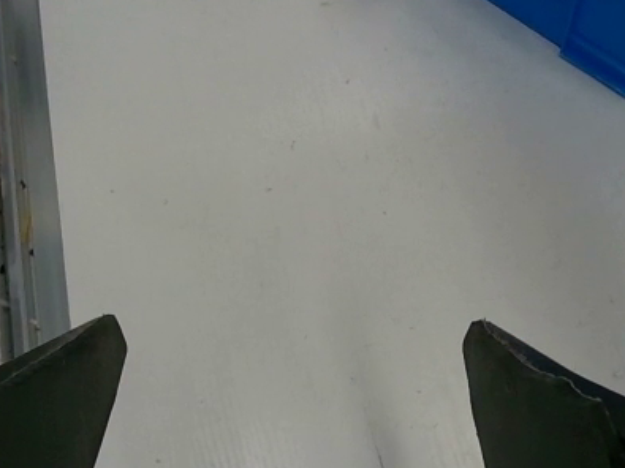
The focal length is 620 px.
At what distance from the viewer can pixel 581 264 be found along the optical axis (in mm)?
336

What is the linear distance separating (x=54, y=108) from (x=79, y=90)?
0.069ft

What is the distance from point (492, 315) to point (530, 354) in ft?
0.731

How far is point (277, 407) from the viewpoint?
32.9cm

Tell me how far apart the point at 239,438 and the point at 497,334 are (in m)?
0.227

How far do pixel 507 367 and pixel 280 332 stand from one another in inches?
9.26

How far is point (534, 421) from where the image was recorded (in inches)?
4.04

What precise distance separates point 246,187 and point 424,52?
0.477 feet

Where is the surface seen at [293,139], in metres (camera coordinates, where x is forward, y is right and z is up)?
(0.394, -0.012, 0.059)

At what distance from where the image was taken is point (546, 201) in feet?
1.160

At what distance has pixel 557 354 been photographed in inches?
12.54

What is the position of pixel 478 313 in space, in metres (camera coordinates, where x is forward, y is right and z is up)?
(0.333, 0.090, -0.043)

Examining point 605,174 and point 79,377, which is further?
point 605,174

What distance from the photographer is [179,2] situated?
453 millimetres

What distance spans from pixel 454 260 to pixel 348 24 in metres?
0.182

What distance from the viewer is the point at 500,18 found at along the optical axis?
1.339 ft

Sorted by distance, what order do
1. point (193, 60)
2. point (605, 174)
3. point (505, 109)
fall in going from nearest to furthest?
point (605, 174) → point (505, 109) → point (193, 60)

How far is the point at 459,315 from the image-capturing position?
334 mm

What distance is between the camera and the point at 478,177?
0.365 metres

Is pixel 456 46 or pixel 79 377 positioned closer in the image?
pixel 79 377

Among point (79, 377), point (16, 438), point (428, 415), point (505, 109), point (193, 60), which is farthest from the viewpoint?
point (193, 60)

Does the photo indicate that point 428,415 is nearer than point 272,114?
Yes

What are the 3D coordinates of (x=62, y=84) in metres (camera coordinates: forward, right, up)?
(0.438, -0.174, 0.104)
